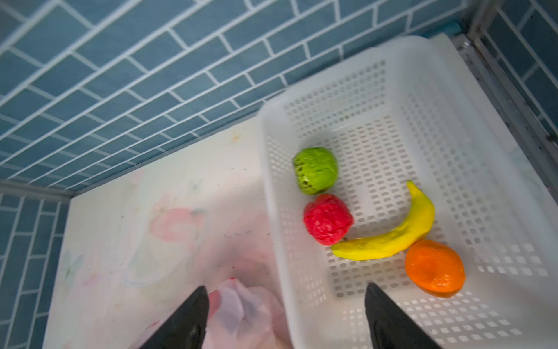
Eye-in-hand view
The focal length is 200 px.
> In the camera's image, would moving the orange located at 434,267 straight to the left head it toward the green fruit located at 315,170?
Yes
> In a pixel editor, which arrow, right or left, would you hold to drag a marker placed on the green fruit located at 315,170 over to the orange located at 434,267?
Right
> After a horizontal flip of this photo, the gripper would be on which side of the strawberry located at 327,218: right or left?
Right
